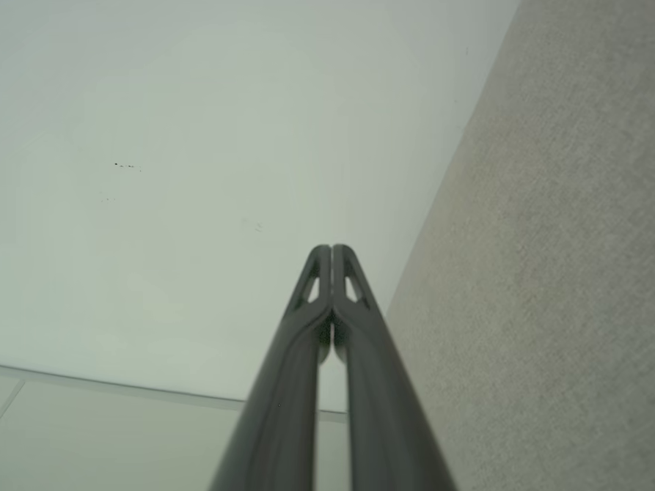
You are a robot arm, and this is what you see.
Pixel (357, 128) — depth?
57.8 cm.

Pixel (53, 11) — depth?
46.0 cm.

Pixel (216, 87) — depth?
54.7 cm.

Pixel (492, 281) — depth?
26.3 cm.

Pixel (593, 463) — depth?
16.2 cm.

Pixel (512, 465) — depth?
21.5 cm.

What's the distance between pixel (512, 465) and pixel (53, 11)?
70.4 cm.

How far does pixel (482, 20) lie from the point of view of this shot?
47.7 cm.

